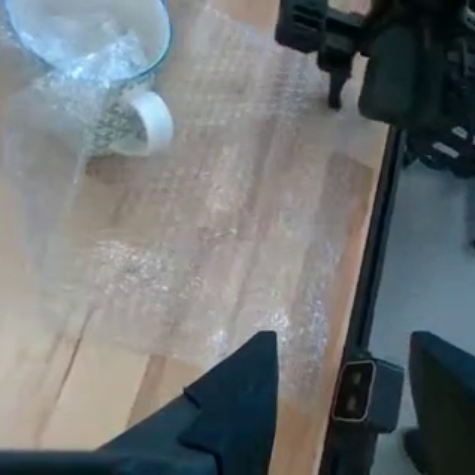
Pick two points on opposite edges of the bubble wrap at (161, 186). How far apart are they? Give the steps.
Real size ≈ 25.8 cm
Endpoints: (5, 156), (348, 223)
Size in pixels = √((348 − 5)² + (223 − 156)²) = 349 px
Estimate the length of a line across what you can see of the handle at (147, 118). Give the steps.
Real size ≈ 4.9 cm
Endpoints: (139, 156), (153, 92)
Size in pixels = √((153 − 139)² + (156 − 92)²) = 66 px
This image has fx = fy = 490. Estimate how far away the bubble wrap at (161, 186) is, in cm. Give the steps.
Depth = focal length × real size / size in pixels = 490 × 25.8 / 349 = 36.2 cm
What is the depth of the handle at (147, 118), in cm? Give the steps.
Depth = focal length × real size / size in pixels = 490 × 4.9 / 66 = 36.4 cm
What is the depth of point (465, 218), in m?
1.53
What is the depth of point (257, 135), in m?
0.40
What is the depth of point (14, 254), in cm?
30.7
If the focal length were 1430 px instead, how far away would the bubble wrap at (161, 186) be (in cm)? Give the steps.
Depth = focal length × real size / size in pixels = 1430 × 25.8 / 349 = 105.7 cm
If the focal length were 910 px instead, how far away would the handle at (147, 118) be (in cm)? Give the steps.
Depth = focal length × real size / size in pixels = 910 × 4.9 / 66 = 67.6 cm
